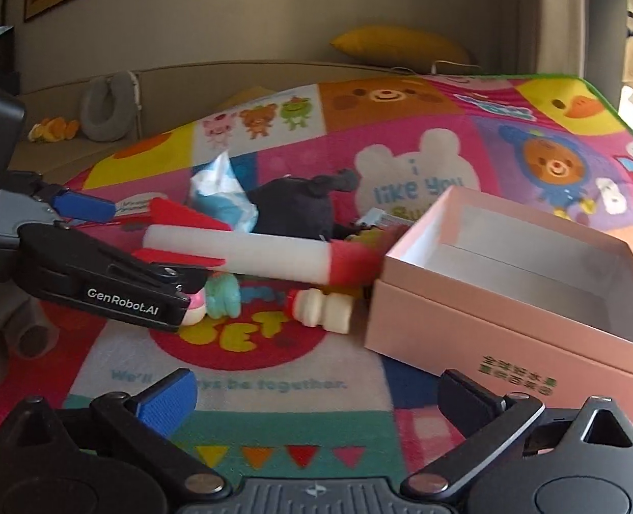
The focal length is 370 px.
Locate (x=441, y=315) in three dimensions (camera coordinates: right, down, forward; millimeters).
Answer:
(70, 32, 204)

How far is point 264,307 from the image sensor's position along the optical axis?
0.907 feet

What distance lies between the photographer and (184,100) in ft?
4.054

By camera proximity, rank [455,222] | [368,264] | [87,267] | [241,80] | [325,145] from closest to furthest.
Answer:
[87,267], [368,264], [455,222], [325,145], [241,80]

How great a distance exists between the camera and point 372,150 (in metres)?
0.458

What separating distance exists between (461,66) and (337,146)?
55.3 cm

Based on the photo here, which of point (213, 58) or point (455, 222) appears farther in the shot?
point (213, 58)

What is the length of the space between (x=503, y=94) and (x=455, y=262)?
44.8 centimetres

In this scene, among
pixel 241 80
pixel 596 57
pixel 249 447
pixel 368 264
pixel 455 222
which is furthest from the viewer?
pixel 241 80

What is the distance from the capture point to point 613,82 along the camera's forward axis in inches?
27.42

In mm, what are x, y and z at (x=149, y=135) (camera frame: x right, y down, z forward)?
(-651, -485, 1337)

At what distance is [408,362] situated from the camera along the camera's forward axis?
0.746 feet

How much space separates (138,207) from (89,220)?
0.212 meters

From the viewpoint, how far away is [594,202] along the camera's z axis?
37.1 centimetres

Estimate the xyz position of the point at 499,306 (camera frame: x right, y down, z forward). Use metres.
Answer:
(0.097, 0.025, 0.183)

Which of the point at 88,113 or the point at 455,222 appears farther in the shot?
the point at 88,113

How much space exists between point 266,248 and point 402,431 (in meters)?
0.141

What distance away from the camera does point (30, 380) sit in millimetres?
182

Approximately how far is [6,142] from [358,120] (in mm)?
439

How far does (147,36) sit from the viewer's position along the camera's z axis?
1375 mm

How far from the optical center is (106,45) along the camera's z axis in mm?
1445

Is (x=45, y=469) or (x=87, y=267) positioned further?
(x=87, y=267)

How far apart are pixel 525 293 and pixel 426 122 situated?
0.847 feet
